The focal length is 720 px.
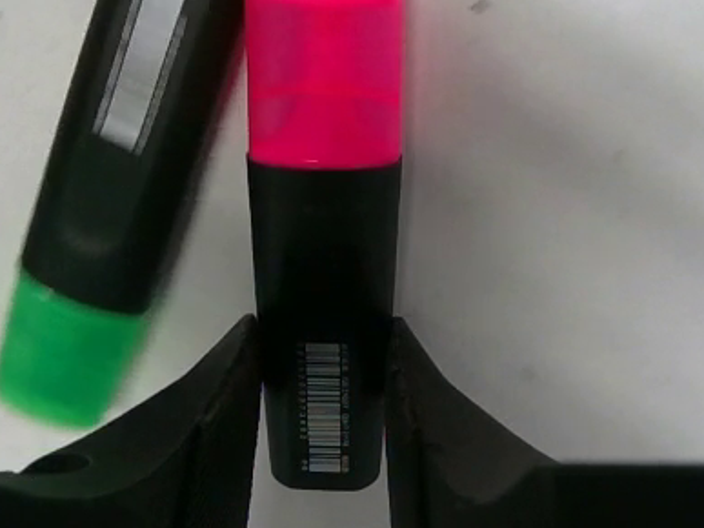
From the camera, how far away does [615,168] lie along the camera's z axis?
13.2 cm

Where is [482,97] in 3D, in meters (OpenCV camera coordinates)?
(0.024, -0.031, 0.130)

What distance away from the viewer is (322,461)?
149 millimetres

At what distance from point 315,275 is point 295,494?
0.070 meters

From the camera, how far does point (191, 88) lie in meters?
0.126

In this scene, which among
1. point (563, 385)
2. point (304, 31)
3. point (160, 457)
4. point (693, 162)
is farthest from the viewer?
point (563, 385)

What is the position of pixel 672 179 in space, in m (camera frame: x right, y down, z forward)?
(0.060, -0.016, 0.132)

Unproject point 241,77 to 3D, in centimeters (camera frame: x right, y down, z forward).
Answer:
(-2.1, -3.5, 13.4)

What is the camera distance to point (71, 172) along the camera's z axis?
13.0cm

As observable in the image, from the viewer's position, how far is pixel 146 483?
6.7cm

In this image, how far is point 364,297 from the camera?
13.2 cm

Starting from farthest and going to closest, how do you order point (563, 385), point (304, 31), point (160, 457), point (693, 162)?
1. point (563, 385)
2. point (693, 162)
3. point (304, 31)
4. point (160, 457)

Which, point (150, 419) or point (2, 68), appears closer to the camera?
point (150, 419)

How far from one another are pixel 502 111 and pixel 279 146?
4.3 centimetres

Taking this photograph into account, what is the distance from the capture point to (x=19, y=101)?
14.0 cm

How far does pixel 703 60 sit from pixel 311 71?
0.226ft

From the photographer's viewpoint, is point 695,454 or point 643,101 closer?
point 643,101

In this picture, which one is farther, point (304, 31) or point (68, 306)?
point (68, 306)

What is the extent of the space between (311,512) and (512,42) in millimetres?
118

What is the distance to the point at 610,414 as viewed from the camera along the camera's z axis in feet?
0.505

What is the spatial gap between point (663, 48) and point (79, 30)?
107 millimetres

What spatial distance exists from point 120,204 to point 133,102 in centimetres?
1.9

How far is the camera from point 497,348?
0.151 metres
